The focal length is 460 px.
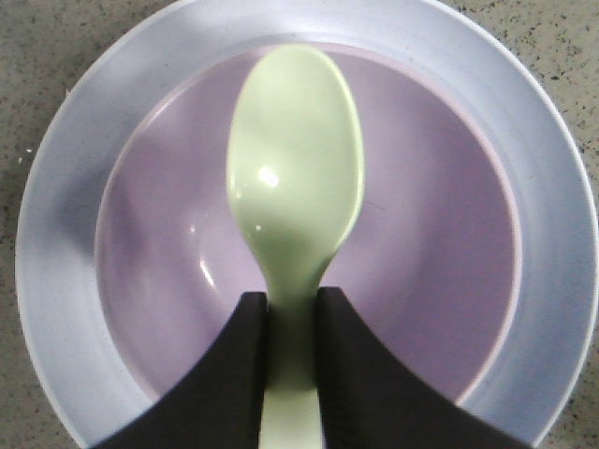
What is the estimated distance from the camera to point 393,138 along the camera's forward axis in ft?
0.622

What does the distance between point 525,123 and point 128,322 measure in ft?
0.561

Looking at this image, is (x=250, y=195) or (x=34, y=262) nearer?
(x=250, y=195)

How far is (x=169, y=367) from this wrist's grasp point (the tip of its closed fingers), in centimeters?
5.9

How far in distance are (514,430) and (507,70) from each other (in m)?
0.143

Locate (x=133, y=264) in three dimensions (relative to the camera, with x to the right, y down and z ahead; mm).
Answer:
(-55, 21, 162)

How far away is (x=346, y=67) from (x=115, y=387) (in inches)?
6.12

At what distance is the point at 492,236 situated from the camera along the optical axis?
0.525ft

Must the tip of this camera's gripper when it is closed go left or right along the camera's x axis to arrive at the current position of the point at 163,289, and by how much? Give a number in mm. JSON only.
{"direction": "left", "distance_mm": 47}

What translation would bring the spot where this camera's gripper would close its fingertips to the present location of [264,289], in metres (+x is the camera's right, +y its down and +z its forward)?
(-0.011, 0.006, 0.074)

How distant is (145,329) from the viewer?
0.156 m

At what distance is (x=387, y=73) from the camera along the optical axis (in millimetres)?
163

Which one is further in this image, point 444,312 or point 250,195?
point 444,312

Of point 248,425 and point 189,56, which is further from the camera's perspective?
point 189,56

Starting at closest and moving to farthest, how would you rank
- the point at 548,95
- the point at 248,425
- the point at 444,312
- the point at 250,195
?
the point at 248,425 → the point at 250,195 → the point at 444,312 → the point at 548,95

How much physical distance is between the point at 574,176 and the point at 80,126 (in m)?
0.199

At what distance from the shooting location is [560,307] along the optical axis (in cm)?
18.8

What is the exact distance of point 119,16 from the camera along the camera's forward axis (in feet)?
0.693

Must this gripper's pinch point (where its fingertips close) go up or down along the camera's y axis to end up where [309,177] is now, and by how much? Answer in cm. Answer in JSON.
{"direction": "up", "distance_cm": 3.7}

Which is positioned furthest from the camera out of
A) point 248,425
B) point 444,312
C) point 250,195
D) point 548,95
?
point 548,95

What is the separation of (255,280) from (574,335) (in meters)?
0.130

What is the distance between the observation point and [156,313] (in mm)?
163

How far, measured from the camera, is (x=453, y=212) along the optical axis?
0.596 ft

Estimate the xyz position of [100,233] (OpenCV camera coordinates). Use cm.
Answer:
(-6.5, 1.0, 15.9)

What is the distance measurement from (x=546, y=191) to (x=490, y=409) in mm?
92

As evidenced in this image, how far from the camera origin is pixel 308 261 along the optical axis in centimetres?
11.8

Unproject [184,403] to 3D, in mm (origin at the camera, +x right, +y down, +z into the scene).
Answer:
(-16, 30, 69)
